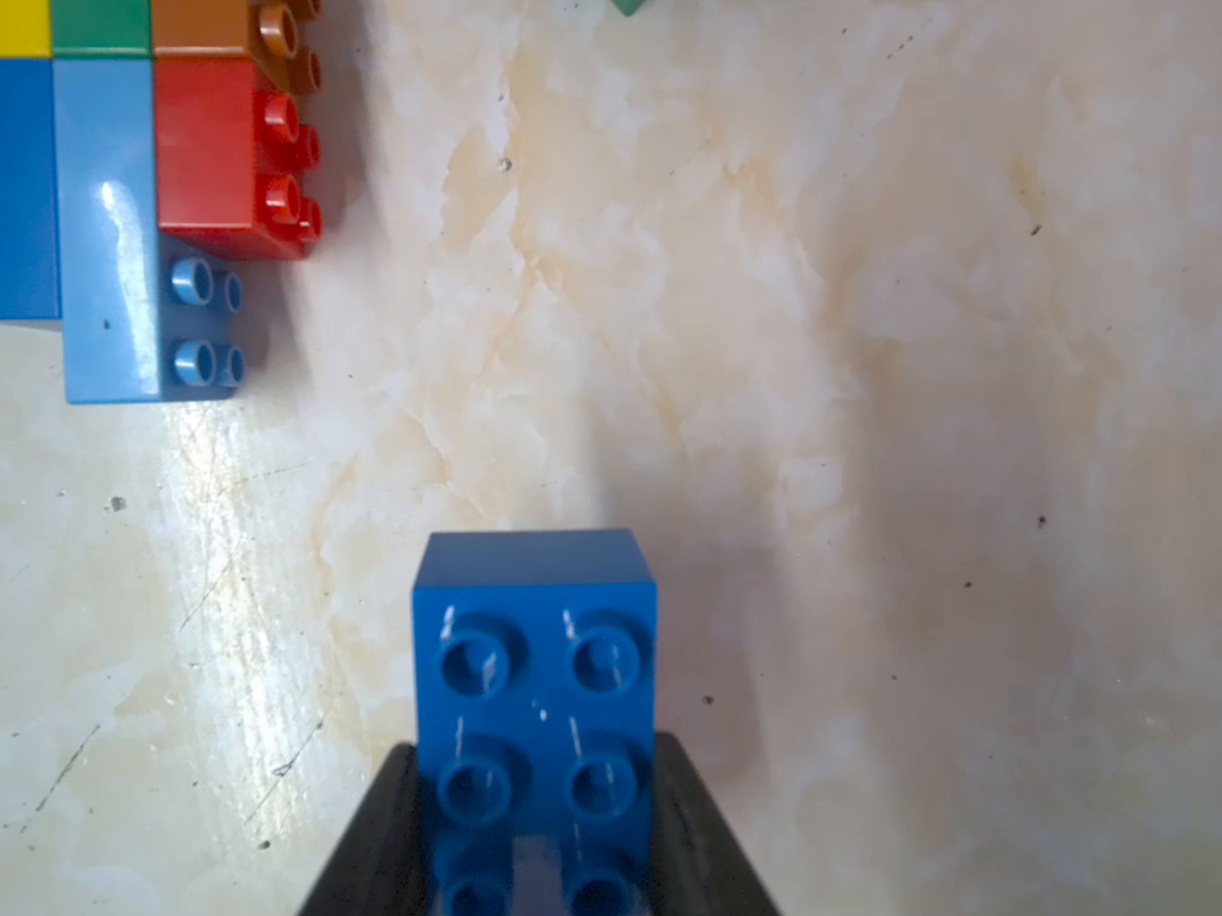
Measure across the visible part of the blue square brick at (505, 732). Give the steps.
Real size ≈ 3.2 cm
Opposite edges: (418, 734), (654, 730)
Size in pixels = √((654 - 418)² + (734 - 730)²) = 236 px
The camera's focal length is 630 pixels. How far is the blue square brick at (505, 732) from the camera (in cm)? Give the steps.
Depth = focal length × real size / size in pixels = 630 × 3.2 / 236 = 8.5 cm
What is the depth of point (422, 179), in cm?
15.9
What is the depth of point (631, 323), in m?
0.163
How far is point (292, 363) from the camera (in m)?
0.158
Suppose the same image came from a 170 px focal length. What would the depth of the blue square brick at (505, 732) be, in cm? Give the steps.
Depth = focal length × real size / size in pixels = 170 × 3.2 / 236 = 2.3 cm
